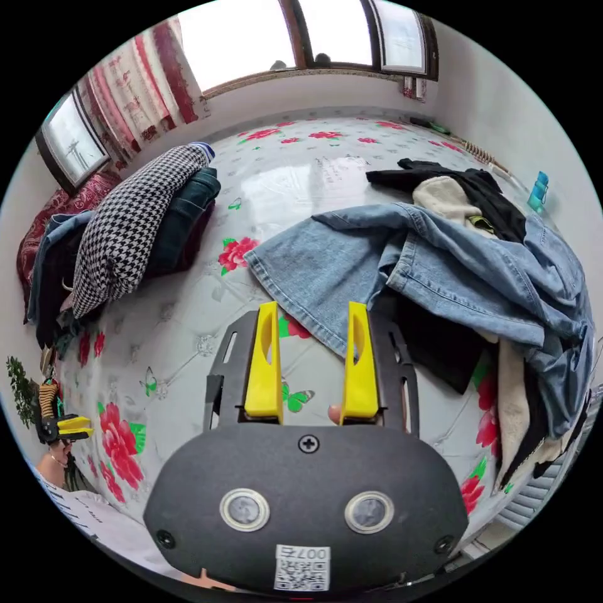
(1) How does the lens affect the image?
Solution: It gives a round, strongly curved fisheye view with black corners.
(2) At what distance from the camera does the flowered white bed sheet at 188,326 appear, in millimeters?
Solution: about 247 mm
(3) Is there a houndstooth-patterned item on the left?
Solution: Yes, a black and white houndstooth item lies on the pile at the left.
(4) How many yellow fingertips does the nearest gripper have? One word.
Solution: Two
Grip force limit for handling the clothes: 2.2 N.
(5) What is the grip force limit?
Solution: 2.2 N
